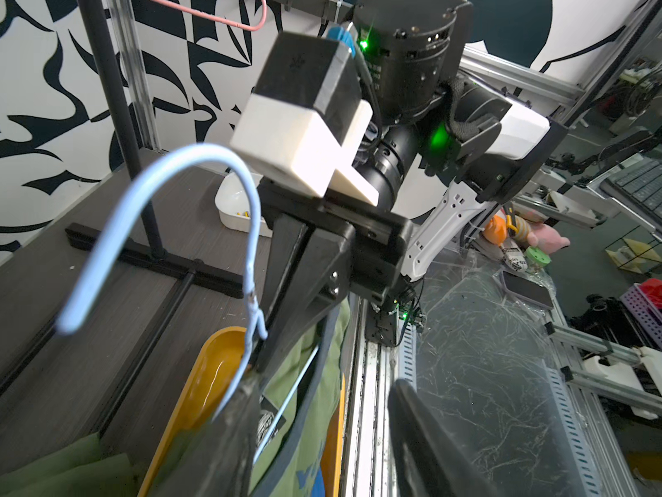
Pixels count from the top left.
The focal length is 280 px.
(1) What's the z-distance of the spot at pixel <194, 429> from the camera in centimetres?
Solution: 40.4
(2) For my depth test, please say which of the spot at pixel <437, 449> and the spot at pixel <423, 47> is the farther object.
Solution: spot at pixel <423, 47>
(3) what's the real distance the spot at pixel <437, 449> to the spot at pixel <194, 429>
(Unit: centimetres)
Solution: 45.4
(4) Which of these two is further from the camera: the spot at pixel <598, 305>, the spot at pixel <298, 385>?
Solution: spot at pixel <598, 305>
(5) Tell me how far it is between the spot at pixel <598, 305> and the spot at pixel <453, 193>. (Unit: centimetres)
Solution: 125.0
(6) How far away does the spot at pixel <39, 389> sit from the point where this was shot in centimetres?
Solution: 41.8
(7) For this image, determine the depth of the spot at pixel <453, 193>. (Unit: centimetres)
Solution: 48.4
